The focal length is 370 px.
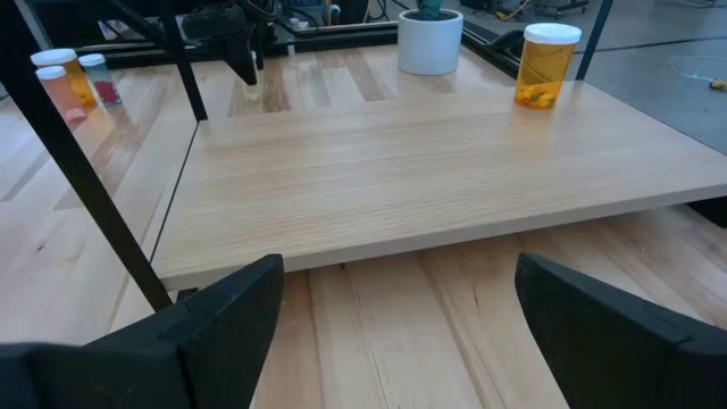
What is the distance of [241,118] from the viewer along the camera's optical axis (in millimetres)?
361

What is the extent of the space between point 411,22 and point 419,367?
0.518 meters

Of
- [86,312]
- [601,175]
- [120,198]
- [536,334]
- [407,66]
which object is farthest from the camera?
[407,66]

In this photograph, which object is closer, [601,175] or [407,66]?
[601,175]

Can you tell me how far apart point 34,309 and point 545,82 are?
1.475 feet

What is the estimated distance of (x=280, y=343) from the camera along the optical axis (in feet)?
0.728

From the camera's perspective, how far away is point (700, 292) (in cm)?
24.5

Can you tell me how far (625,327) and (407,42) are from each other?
1.923ft

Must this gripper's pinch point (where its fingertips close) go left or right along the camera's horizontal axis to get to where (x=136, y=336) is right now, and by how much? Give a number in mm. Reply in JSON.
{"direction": "left", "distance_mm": 48}

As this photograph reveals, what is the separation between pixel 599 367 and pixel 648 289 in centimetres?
22.7

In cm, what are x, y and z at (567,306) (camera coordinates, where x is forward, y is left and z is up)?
(8.2, -4.5, -2.3)

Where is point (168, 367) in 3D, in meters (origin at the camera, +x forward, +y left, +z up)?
(0.055, 0.030, -0.025)

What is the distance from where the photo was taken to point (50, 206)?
0.329 meters

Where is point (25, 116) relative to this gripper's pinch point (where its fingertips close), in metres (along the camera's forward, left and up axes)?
(0.018, 0.130, 0.050)

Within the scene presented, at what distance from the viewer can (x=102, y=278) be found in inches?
10.35

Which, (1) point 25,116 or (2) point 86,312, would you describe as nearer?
(1) point 25,116

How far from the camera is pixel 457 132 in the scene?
1.118ft

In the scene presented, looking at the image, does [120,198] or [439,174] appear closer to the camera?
[439,174]

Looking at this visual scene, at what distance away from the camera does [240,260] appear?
0.218 metres

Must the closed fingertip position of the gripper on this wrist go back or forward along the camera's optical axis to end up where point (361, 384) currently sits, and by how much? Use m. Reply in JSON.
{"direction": "forward", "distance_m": 0.095}

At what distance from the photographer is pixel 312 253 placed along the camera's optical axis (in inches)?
8.83

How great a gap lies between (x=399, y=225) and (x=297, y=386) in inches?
4.45

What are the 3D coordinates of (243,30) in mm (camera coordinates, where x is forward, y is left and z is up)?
(381, 128, 184)

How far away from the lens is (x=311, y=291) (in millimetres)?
252

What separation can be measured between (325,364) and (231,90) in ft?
1.495

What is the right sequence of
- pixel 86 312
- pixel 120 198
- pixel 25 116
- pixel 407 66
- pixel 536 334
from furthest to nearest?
1. pixel 407 66
2. pixel 120 198
3. pixel 86 312
4. pixel 25 116
5. pixel 536 334

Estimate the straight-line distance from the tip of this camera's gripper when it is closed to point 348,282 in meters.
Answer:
0.155
